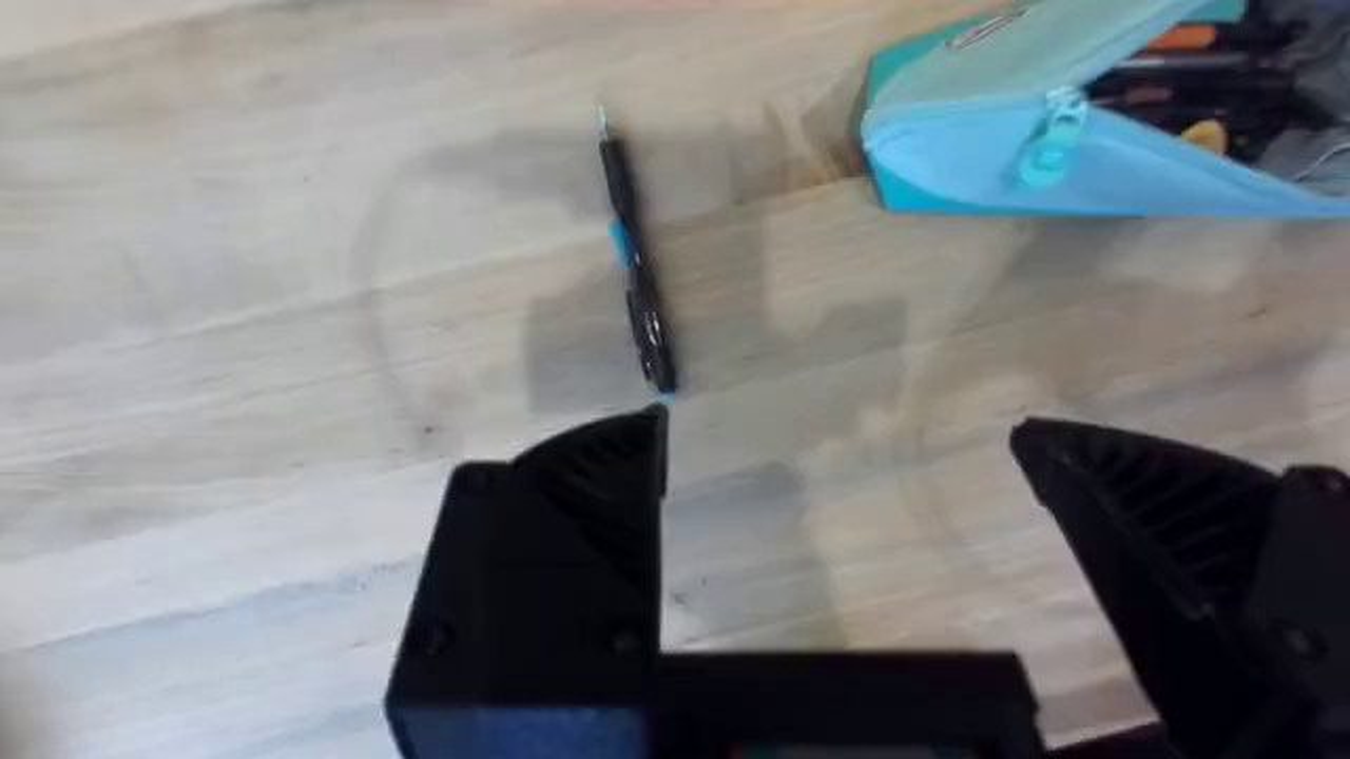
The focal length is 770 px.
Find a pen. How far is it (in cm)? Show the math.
Location: (625, 230)
Opposite edges: (602, 108), (665, 396)
Span in the image = √((665 − 602)² + (396 − 108)²) = 295 px
Actual span ≈ 14.9 cm
Depth = focal length × actual span ÷ span in the image = 770 × 14.9 ÷ 295 = 38.9 cm
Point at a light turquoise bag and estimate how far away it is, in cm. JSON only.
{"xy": [992, 140], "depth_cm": 32.0}
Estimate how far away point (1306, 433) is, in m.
0.436
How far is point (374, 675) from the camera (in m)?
0.412
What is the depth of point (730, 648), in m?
0.422
